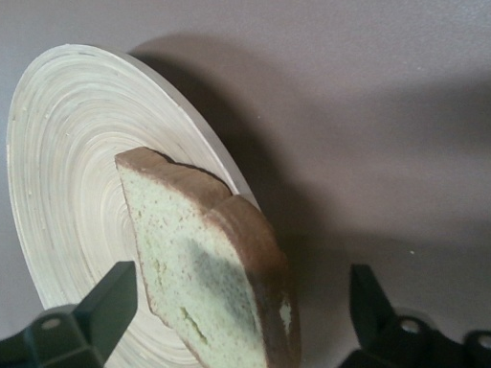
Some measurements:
[request] How far in the gripper's pointing direction does the plate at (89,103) lie beyond the fingertips?
[reply] To be level with the plate, the gripper must still advance 0.102 m.
[request] Where does the bread sit relative to the end effector, in its frame, along all three axes?
[reply] From the current fingertip position, the bread is reached by moving 0.014 m to the left, 0.002 m down and 0.002 m forward.
[request] The plate sits on which side of the fingers, left or right?
[reply] Relative to my fingers, the plate is on my left.
